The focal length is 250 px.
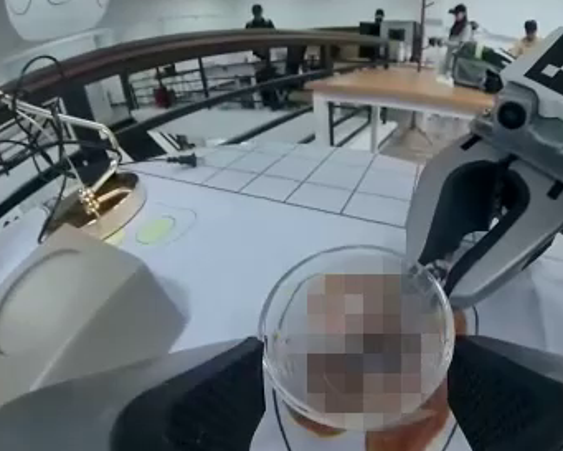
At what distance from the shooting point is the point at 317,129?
3.620ft

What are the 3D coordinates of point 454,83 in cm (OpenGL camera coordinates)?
(79.7, 70.5, -91.0)

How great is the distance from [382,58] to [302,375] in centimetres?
291.9

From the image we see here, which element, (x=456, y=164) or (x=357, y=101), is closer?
(x=456, y=164)

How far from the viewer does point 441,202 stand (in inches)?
5.08

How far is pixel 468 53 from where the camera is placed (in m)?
0.826

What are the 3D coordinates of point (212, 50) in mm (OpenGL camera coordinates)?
(-260, 573, -757)

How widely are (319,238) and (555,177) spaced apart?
18.7 cm

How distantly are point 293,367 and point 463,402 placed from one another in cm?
5.9

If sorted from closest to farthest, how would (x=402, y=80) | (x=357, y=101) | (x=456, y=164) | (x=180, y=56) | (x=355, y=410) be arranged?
1. (x=355, y=410)
2. (x=456, y=164)
3. (x=180, y=56)
4. (x=357, y=101)
5. (x=402, y=80)

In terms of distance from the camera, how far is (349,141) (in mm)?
1849

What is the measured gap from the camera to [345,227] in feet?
0.774

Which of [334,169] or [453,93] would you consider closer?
[334,169]

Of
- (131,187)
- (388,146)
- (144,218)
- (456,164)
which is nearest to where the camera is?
(456,164)

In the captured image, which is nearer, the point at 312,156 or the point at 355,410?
the point at 355,410

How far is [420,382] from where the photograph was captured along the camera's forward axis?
0.066 m

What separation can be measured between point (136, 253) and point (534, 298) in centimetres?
36.4

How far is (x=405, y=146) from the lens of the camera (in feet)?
6.954

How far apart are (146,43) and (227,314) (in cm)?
77.5

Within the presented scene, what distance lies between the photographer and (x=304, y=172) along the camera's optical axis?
1.101ft

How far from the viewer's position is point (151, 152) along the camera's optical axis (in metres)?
3.143

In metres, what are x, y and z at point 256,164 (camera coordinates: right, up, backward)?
(-0.039, 0.091, -0.377)

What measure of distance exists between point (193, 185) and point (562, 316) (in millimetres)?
424
